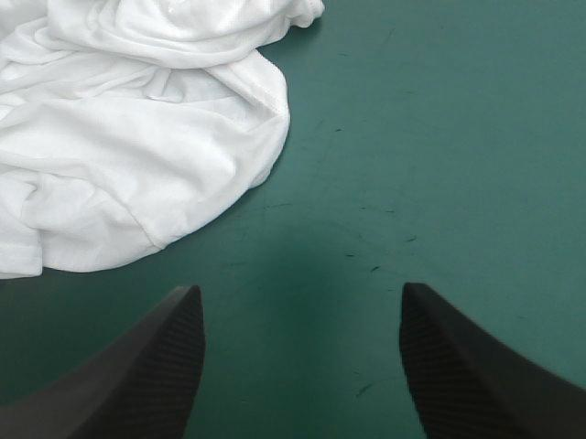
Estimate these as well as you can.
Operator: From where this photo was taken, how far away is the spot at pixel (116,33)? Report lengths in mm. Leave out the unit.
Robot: 305
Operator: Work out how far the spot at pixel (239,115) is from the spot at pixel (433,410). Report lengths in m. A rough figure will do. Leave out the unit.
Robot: 0.26
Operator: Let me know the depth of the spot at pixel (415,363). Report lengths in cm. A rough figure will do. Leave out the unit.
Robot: 11
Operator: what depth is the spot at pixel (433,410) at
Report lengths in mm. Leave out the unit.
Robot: 98
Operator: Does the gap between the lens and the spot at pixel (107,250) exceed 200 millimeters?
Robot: Yes
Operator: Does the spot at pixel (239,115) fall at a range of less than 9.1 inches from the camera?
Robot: No
